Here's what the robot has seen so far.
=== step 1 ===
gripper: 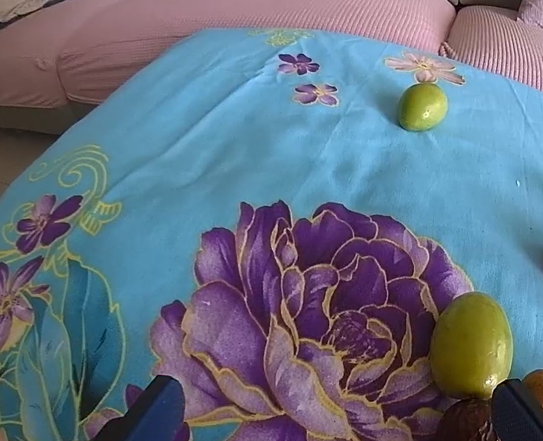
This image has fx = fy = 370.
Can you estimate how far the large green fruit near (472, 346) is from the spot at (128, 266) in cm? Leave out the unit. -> 18
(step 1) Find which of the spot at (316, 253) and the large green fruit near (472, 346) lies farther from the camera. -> spot at (316, 253)
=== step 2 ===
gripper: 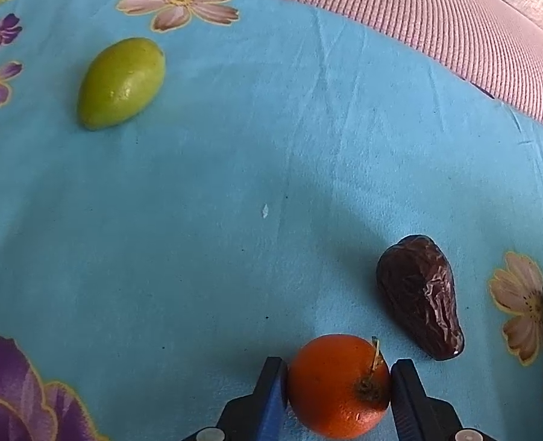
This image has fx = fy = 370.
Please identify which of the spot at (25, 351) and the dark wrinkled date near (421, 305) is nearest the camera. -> spot at (25, 351)
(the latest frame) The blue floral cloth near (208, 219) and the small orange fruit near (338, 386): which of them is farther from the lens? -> blue floral cloth
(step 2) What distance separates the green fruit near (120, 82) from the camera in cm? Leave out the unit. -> 15
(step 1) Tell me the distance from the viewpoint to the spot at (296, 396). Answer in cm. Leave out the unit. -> 15
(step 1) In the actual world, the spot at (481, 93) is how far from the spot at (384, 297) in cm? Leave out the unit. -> 27
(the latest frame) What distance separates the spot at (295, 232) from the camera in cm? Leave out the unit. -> 16
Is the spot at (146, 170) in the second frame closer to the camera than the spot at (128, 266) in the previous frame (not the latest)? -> yes
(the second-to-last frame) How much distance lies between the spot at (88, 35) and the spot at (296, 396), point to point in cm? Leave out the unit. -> 82
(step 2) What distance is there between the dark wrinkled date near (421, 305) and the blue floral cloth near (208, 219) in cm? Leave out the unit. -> 9
